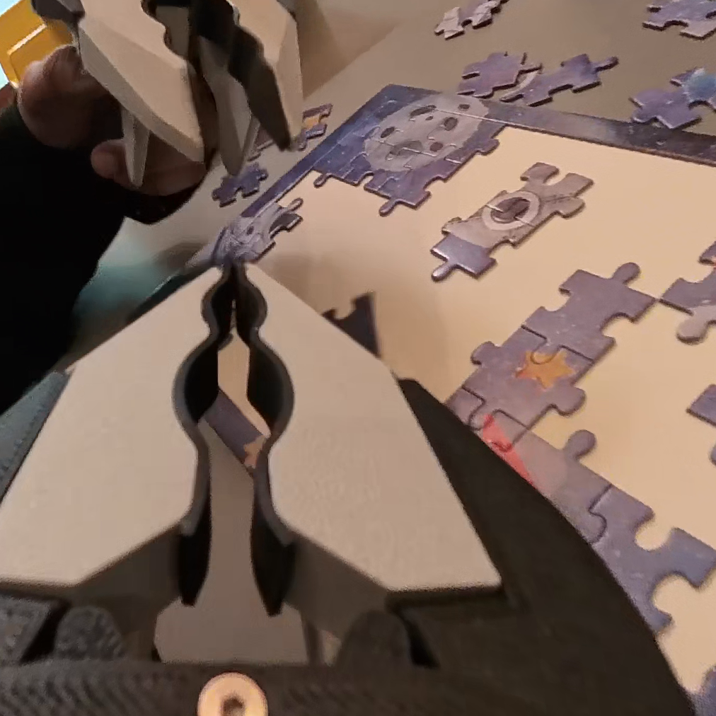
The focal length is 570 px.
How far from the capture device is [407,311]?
9.61 inches

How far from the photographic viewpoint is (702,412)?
188 millimetres

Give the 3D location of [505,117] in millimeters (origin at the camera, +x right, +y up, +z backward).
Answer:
(67, 120, -295)

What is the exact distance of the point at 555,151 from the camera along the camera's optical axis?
270 mm

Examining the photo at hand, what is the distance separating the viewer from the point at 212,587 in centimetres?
20.0

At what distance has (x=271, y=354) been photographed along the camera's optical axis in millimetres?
100

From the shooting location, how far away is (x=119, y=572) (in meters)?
0.06

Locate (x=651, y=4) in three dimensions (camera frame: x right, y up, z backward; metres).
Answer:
(0.137, 0.175, -0.306)

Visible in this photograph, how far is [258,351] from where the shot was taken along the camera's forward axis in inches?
4.05

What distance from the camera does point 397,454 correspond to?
0.09 m

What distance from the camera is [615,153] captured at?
25.8 cm
